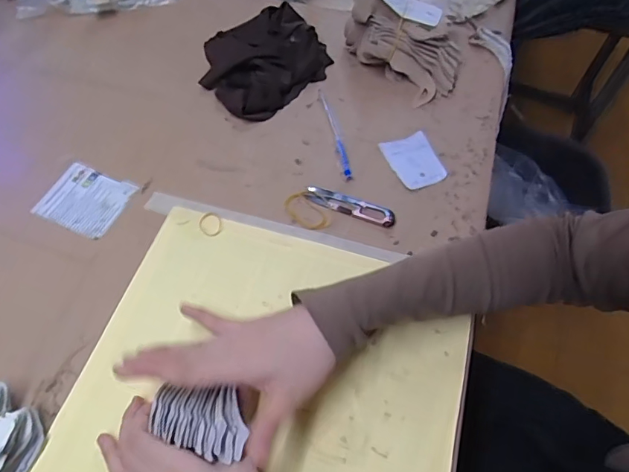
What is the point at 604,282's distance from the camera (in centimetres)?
37.9

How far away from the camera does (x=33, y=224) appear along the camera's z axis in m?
0.478

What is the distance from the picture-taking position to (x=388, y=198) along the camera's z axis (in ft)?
1.618

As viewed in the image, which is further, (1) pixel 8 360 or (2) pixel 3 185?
(2) pixel 3 185

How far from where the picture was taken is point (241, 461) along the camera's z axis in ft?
1.107

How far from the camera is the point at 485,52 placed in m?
0.604

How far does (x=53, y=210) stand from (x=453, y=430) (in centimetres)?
43.7

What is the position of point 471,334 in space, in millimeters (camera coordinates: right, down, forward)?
(139, 87, 423)

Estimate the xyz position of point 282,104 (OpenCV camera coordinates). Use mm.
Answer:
(-39, -160, 565)

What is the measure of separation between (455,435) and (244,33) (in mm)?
514

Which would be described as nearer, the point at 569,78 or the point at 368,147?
the point at 368,147

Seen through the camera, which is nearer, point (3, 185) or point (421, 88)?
point (3, 185)

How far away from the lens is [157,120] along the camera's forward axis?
0.550 meters

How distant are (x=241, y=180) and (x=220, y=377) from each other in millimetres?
237

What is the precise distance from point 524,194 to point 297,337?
2.925 feet

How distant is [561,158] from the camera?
42.29 inches

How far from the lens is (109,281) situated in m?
0.447

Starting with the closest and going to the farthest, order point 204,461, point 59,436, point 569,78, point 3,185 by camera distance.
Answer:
point 204,461, point 59,436, point 3,185, point 569,78

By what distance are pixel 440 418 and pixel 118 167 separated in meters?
0.410

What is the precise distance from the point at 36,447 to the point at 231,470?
16.7 centimetres

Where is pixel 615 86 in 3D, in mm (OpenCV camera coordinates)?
(807, -402, 1257)

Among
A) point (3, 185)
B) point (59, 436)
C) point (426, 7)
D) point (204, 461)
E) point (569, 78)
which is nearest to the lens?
point (204, 461)

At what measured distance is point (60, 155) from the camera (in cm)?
52.6
